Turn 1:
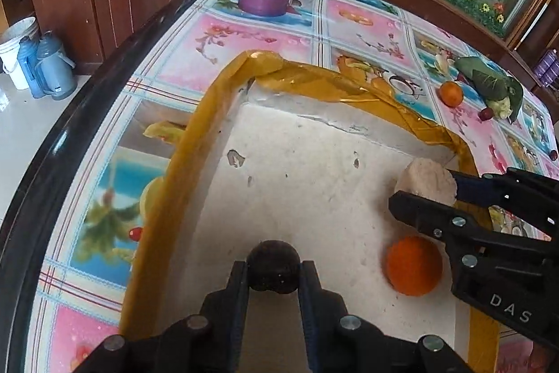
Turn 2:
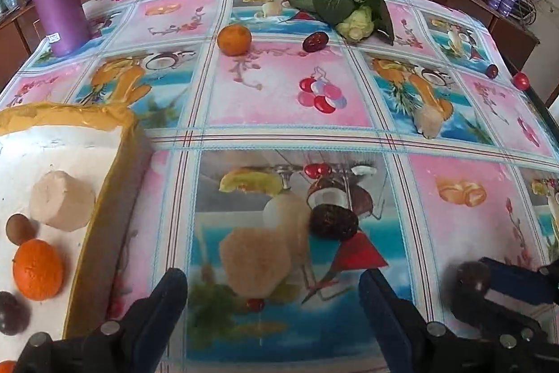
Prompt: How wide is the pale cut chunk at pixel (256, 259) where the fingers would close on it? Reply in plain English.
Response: Somewhere near 2.8 cm.

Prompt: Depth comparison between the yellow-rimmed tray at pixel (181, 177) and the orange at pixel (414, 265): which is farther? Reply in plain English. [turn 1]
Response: The orange lies farther out.

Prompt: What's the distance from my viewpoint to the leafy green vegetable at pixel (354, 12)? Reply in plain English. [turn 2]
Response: 23.7 cm or so.

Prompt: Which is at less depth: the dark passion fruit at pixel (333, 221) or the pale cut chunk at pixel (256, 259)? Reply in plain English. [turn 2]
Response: Pretty sure it's the pale cut chunk.

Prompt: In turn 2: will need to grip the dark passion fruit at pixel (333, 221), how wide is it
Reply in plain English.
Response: Close to 1.9 cm.

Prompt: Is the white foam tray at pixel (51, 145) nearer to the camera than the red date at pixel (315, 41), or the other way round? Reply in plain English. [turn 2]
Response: The white foam tray is nearer.

